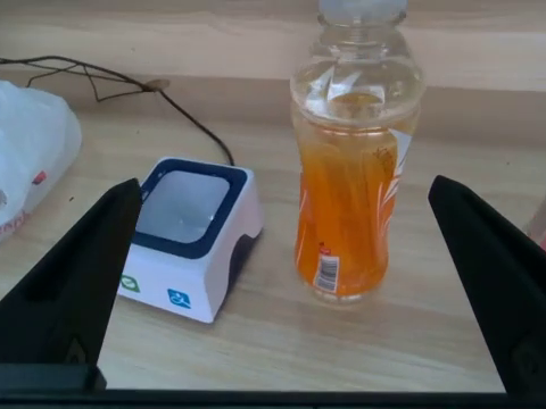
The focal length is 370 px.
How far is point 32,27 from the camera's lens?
0.637m

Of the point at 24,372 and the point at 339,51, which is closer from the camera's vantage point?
the point at 24,372

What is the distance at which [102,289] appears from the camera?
9.1 cm

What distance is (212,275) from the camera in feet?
0.854

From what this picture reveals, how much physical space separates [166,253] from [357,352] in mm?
150

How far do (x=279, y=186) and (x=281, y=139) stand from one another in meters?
0.093

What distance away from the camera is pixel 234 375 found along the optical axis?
25.8 cm

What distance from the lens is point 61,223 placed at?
38.3 centimetres

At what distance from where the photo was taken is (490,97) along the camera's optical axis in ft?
1.596

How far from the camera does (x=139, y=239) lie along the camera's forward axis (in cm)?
27.5

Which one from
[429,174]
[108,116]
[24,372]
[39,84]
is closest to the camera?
[24,372]

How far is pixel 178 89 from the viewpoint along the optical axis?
0.595 metres

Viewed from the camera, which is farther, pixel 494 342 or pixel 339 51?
pixel 339 51

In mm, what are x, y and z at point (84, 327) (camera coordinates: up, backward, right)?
(-27, -81, -42)

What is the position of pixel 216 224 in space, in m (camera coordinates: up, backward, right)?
(-0.015, -0.274, -0.041)

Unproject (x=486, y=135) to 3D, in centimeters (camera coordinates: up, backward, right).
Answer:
(7.8, -43.1, 24.3)

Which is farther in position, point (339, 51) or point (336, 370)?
point (336, 370)

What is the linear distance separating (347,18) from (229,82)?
45.9 cm

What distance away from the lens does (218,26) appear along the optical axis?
1.813 feet

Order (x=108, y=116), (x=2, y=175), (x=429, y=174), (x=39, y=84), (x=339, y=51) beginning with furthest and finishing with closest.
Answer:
(x=39, y=84) → (x=108, y=116) → (x=429, y=174) → (x=2, y=175) → (x=339, y=51)

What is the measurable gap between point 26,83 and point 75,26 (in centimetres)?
14.4

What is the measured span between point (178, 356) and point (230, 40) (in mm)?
464
